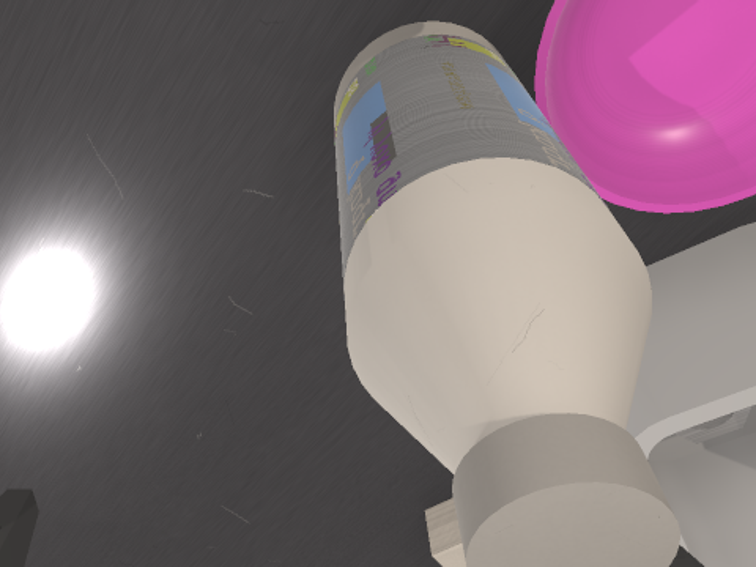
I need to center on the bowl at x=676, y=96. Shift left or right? Right, as far as I can tell.
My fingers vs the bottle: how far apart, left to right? Just about 3.1cm to the right.
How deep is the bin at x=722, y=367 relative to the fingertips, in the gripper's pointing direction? 8.7cm from the fingertips.
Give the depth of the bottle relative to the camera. I'd estimate 12.3cm.
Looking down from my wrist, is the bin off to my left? no
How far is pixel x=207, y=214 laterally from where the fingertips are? Should be 3.6cm to the left.
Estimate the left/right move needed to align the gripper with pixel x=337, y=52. My estimate is 1.0cm to the right.
